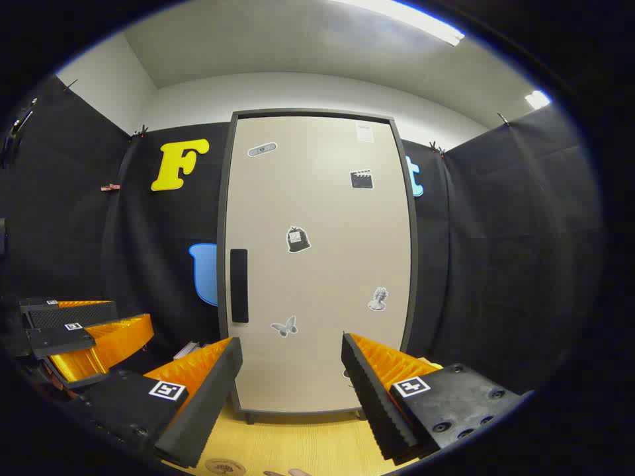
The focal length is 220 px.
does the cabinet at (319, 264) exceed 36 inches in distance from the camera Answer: no
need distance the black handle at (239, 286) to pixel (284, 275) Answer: Around 87 millimetres, point to point.
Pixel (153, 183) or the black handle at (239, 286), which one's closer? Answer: It looks like the black handle at (239, 286) is nearer.
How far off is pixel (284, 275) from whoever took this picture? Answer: Somewhere near 366 millimetres.
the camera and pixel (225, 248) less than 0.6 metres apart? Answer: yes
